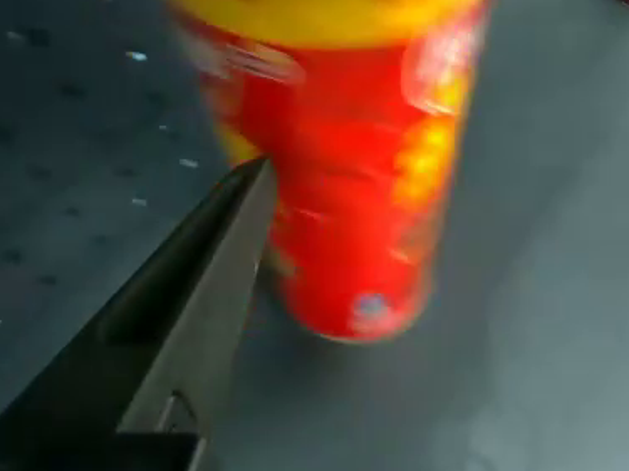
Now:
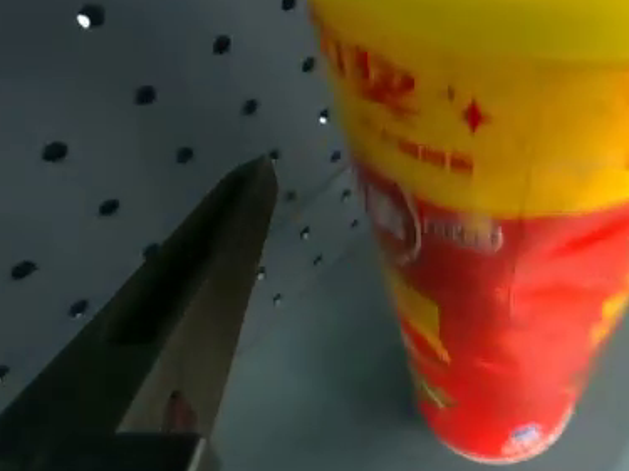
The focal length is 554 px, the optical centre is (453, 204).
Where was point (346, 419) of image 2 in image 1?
hidden
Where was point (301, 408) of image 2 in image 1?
hidden
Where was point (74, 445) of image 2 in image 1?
on the gripper
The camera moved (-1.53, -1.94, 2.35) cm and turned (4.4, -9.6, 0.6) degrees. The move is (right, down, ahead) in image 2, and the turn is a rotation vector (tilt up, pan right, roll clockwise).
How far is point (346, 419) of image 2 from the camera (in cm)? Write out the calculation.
Match in image 1: hidden, so can't triangulate
Depth by eye ~ 23.4 cm
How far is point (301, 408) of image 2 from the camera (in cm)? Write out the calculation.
Match in image 1: hidden, so can't triangulate
Depth by eye ~ 23.8 cm
